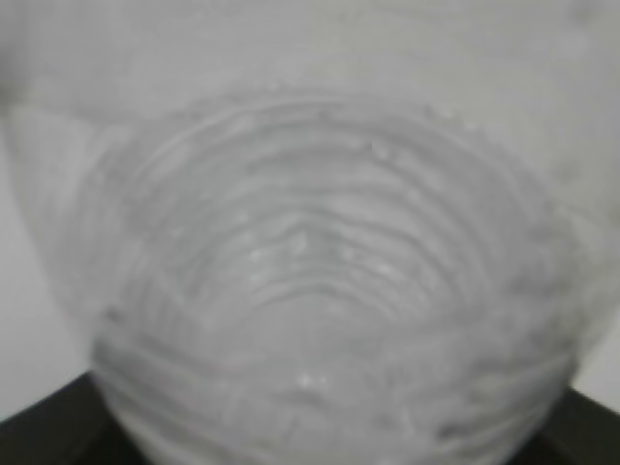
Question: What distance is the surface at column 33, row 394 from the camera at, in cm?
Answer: 26.2 cm.

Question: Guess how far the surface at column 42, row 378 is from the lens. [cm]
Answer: 26.9 cm.

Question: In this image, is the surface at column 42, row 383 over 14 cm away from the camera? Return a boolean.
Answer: True

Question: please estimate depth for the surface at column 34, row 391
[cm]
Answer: 26.3 cm.

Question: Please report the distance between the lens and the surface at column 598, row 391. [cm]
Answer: 28.9 cm.

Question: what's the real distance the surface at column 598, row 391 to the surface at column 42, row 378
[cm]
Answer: 32.5 cm.

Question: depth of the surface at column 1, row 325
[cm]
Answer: 29.2 cm.

